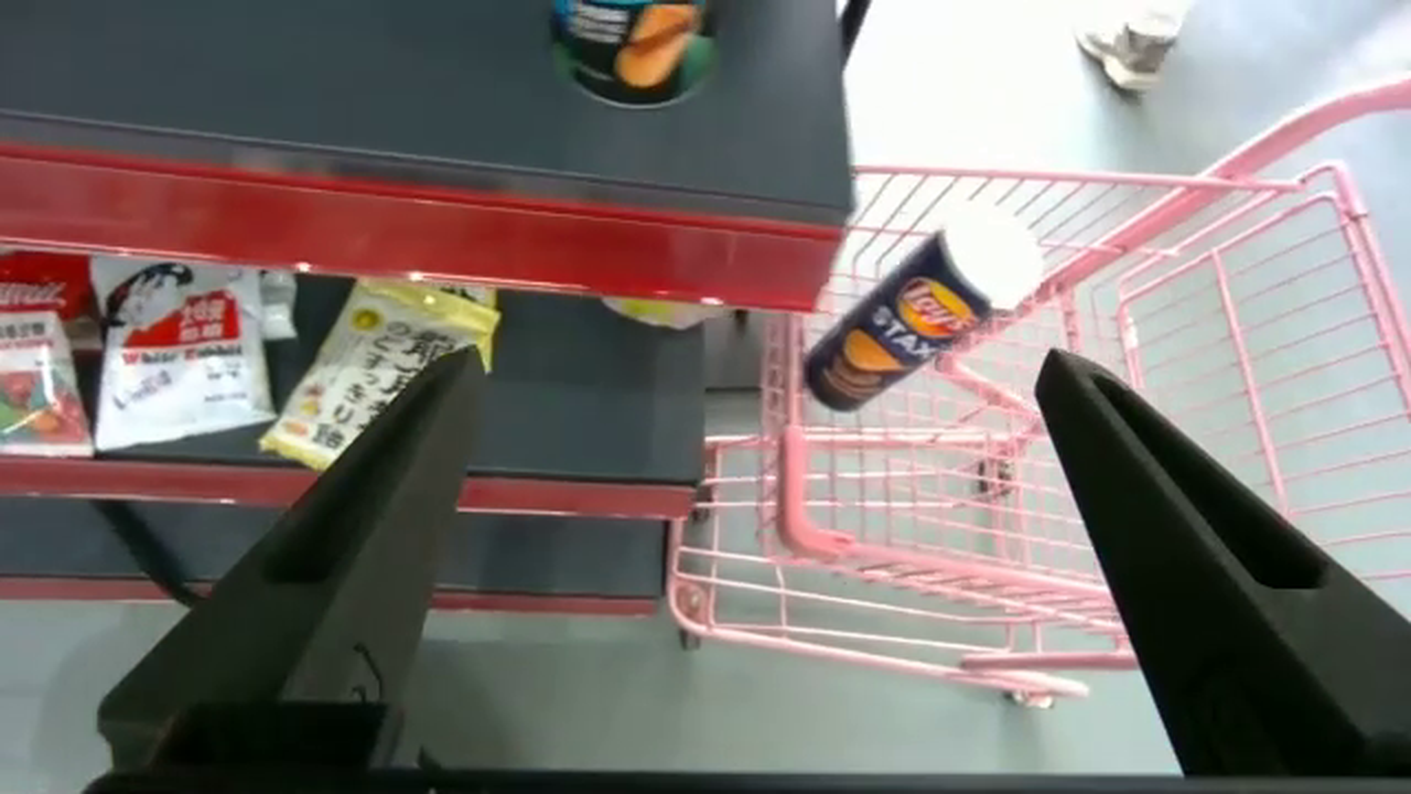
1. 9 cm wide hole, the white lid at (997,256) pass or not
yes
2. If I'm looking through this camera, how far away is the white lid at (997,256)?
Depth: 43.3 cm.
